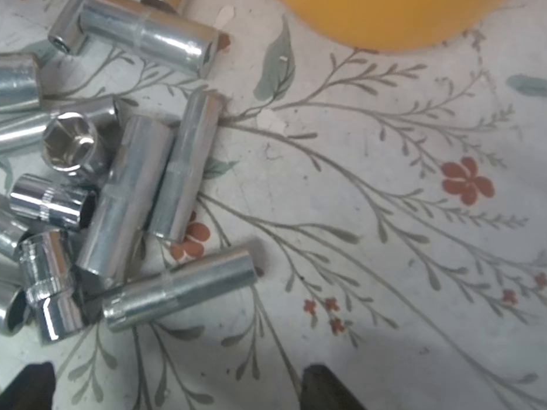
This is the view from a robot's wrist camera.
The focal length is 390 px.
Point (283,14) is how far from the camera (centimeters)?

14.8 centimeters

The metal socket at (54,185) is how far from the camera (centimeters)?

11.7 centimeters

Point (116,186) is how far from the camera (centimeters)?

12.1 centimeters

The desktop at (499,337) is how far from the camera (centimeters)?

13.5 centimeters

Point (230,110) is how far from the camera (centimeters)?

13.9 centimeters

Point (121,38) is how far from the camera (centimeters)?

12.7 centimeters

